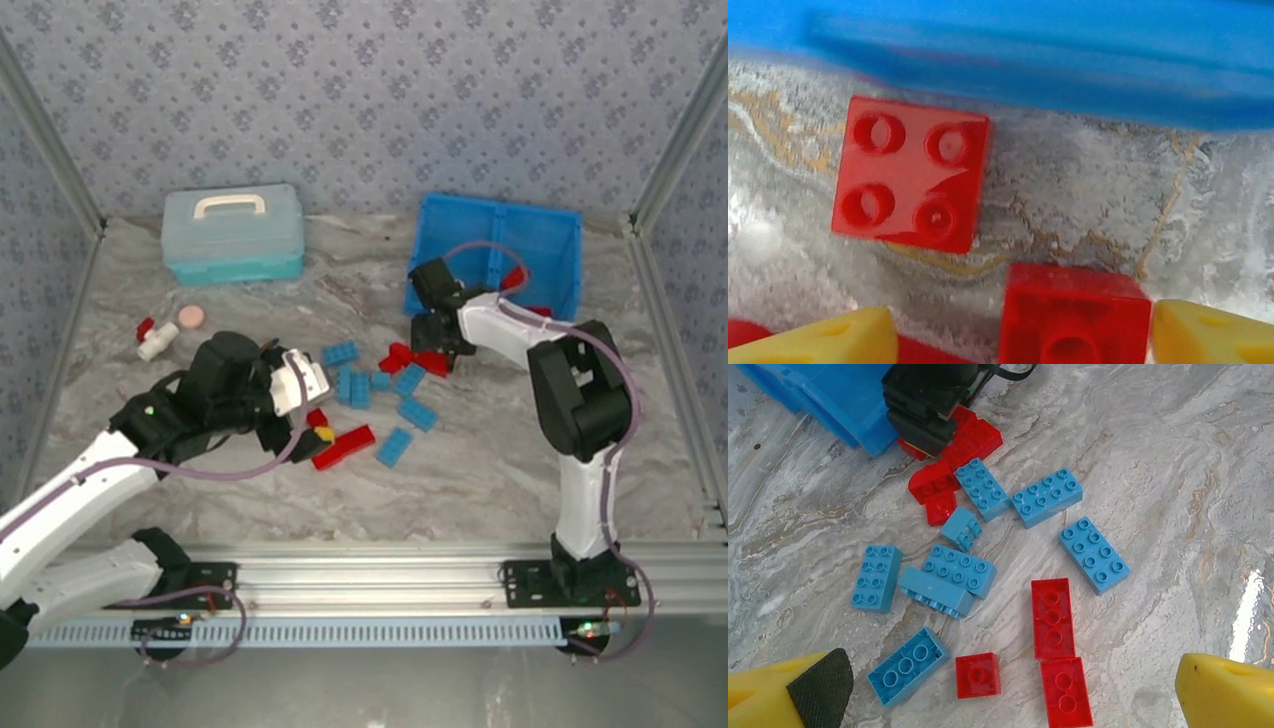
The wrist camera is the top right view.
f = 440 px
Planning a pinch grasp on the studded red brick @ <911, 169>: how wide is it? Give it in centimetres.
3.1 centimetres.

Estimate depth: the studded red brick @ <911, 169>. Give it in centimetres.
9.5 centimetres.

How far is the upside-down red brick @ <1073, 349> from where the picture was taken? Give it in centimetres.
9.6 centimetres.

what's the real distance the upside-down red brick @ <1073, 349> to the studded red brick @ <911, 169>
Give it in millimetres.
54 millimetres.

